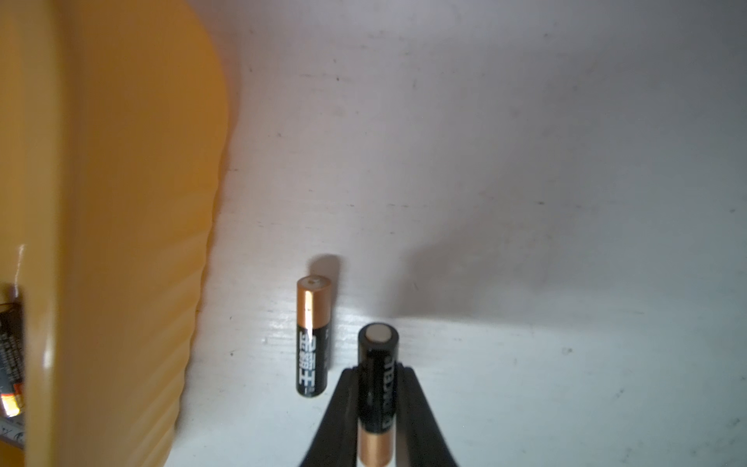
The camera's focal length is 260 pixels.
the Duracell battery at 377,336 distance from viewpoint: 8.4 cm.
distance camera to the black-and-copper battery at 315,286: 10.1 cm.
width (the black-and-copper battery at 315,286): 1.3 cm.
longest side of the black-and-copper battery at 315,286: 4.9 cm.
